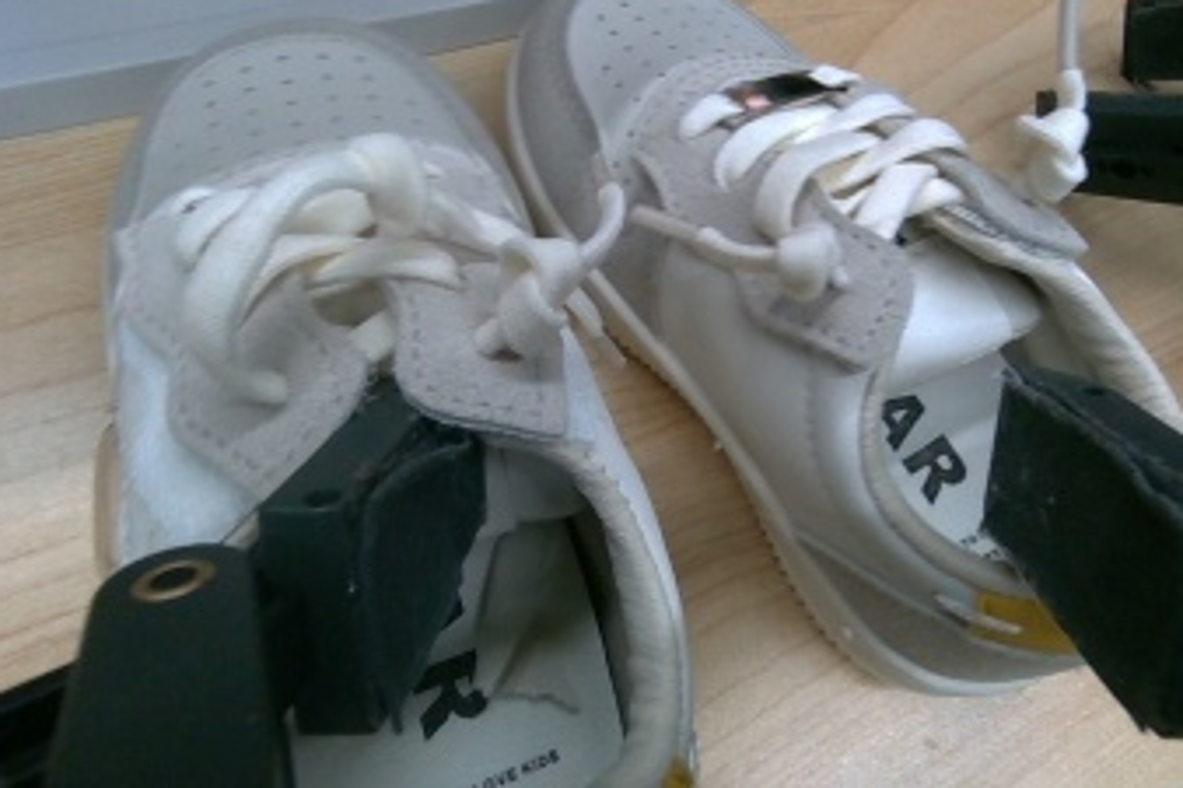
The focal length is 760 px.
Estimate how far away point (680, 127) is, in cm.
12.5
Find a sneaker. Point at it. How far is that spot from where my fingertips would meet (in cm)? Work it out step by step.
Where the fingertips would meet: at (730, 418), depth ≈ 11.4 cm
Sneaker: at (831, 278), depth ≈ 10.3 cm
Ahead = object depth - fingertip depth = 10.3 - 11.4 = -1.1 cm
Right of the fingertips ≈ 1.3 cm
Down from the fingertips ≈ -2.0 cm
Total distance = √(ahead² + right² + down²) = √((-1.1)² + 1.3² + (-2.0)²) = 2.6 cm
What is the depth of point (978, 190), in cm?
11.6
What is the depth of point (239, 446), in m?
0.080
